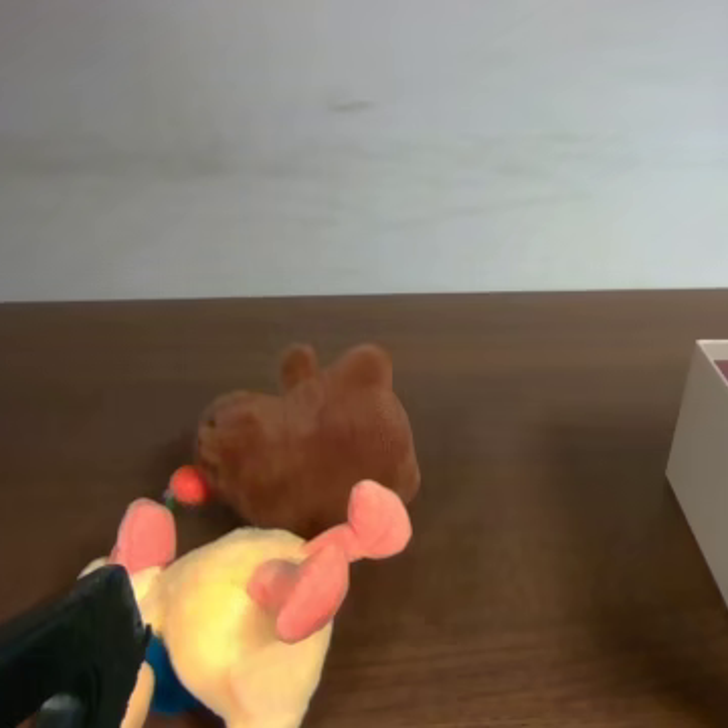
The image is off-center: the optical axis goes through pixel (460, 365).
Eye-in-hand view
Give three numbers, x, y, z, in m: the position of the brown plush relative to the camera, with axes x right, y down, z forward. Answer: (-0.070, 0.036, 0.324)
